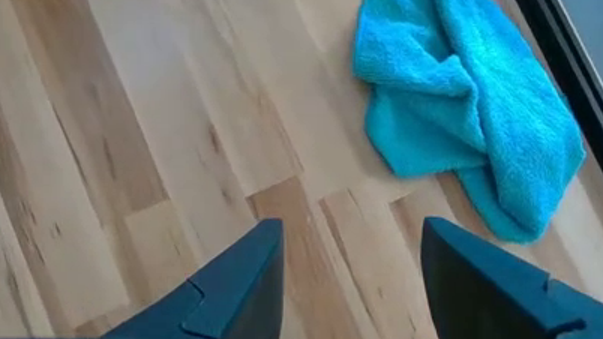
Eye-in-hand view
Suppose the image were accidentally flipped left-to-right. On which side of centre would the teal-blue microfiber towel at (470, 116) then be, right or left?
left
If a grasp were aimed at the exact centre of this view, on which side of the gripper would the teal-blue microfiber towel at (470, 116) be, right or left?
right
